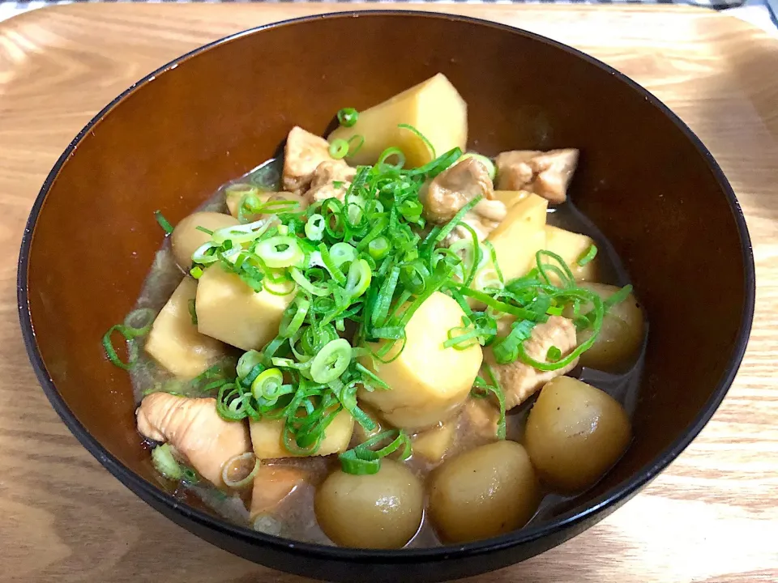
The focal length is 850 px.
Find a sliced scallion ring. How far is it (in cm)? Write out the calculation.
Location: (280, 251)
Edges: (256, 248), (304, 254)
Span in the image = √((304 - 256)² + (254 - 248)²) = 48 px
Actual span ≈ 1.2 cm
Distance from the camera = focal length × actual span / span in the image = 850 × 1.2 / 48 = 21.2 cm
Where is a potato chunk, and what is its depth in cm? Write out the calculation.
Location: (413, 112)
Edges: (331, 141), (467, 107)
Span in the image = √((467 - 331)² + (141 - 107)²) = 140 px
Actual span ≈ 4.2 cm
Distance from the camera = focal length × actual span / span in the image = 850 × 4.2 / 140 = 25.5 cm
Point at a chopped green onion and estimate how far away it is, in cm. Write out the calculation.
Location: (374, 457)
Edges: (341, 467), (409, 437)
Span in the image = √((409 - 341)² + (467 - 437)²) = 74 px
Actual span ≈ 1.8 cm
Distance from the camera = focal length × actual span / span in the image = 850 × 1.8 / 74 = 20.7 cm
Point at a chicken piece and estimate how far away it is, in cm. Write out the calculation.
Location: (194, 431)
Edges: (140, 403), (240, 454)
Span in the image = √((240 - 140)² + (454 - 403)²) = 112 px
Actual span ≈ 2.8 cm
Distance from the camera = focal length × actual span / span in the image = 850 × 2.8 / 112 = 21.2 cm
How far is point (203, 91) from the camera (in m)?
0.251
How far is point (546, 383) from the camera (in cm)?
21.8
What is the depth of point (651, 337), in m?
0.231
